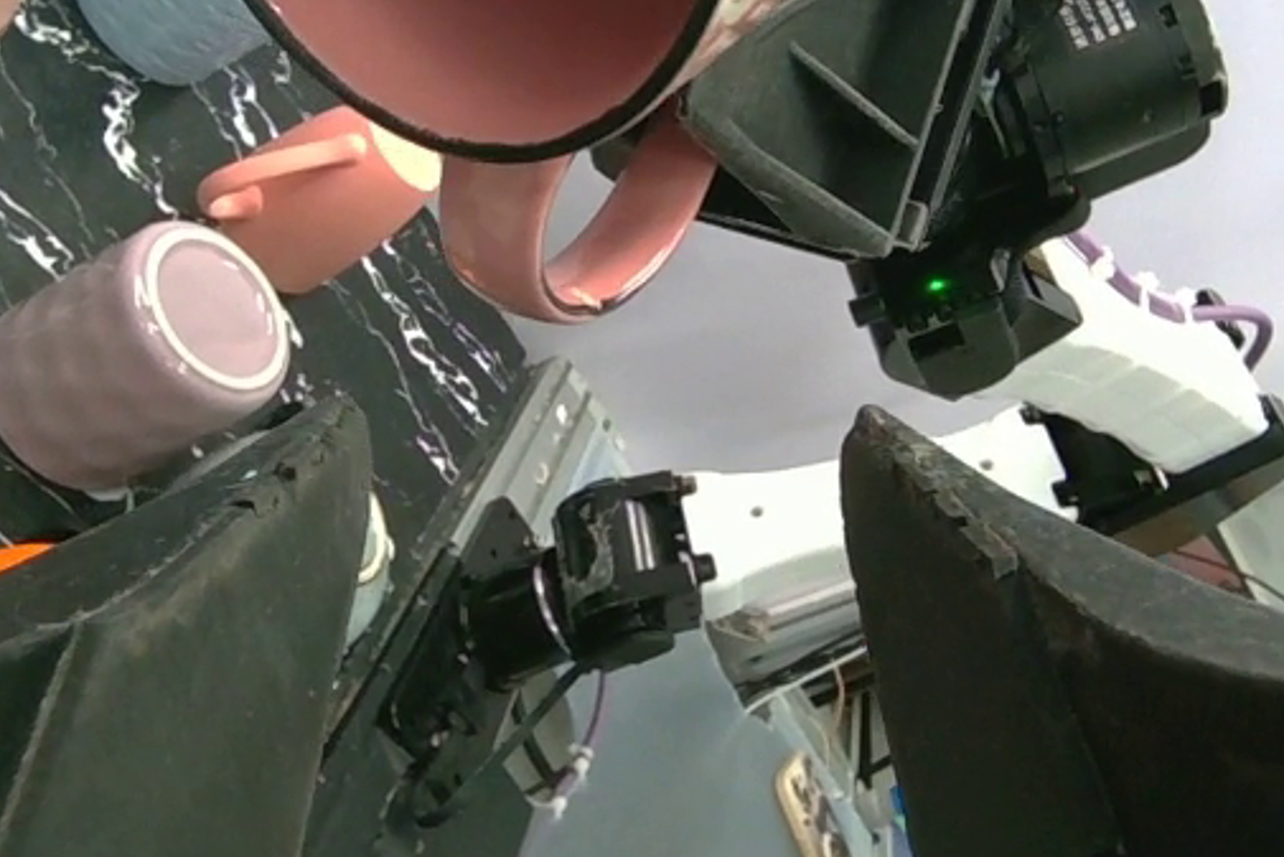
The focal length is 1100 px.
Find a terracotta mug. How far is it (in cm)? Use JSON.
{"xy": [311, 202], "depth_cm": 57.6}
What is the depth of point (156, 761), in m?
0.08
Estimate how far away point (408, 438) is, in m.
0.66
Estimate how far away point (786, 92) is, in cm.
19.9
